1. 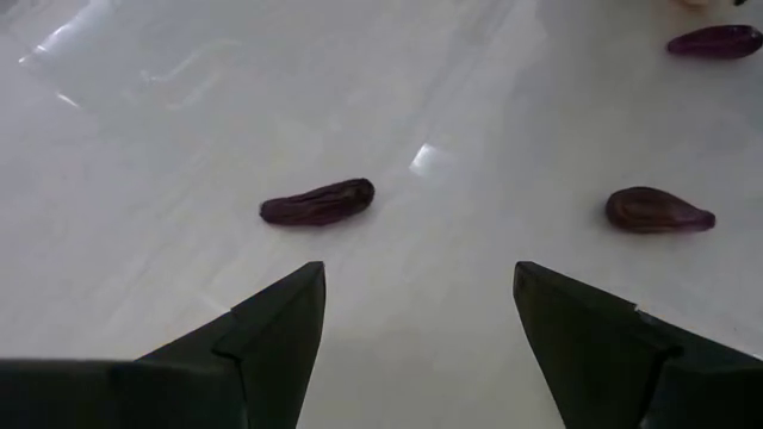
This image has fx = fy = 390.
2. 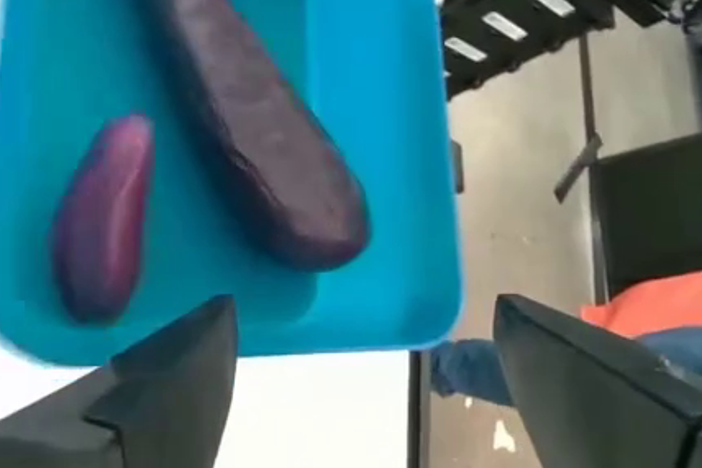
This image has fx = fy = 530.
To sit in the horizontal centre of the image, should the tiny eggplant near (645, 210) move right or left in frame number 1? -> Left
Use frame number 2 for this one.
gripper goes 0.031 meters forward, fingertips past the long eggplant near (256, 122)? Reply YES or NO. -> NO
